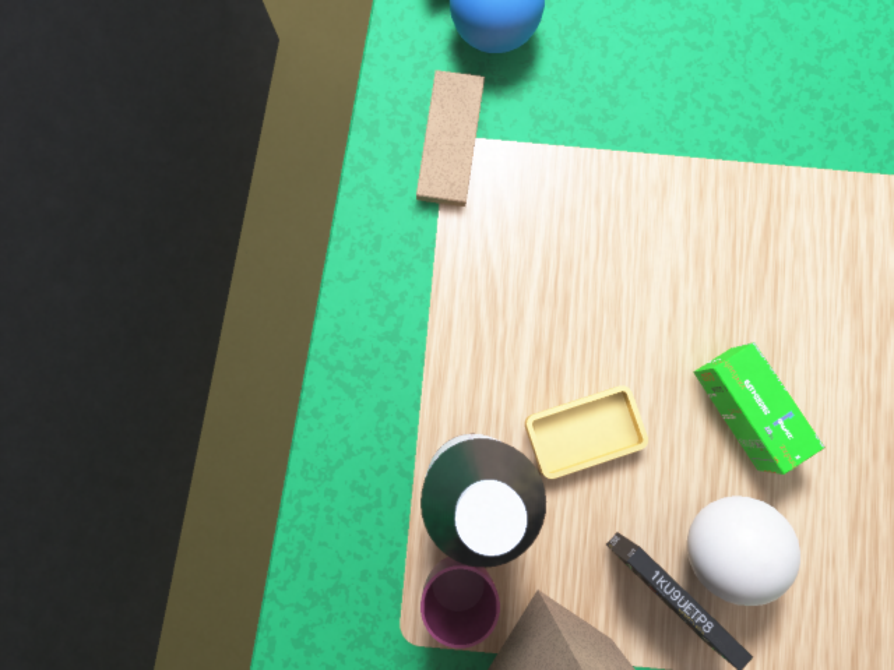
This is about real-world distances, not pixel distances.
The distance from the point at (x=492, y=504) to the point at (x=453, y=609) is 20.7 cm.
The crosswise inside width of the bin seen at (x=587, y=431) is 3.7 cm.
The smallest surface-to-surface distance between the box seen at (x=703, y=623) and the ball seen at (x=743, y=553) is 1.2 cm.
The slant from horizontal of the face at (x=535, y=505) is 64°.
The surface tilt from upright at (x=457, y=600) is 90°.
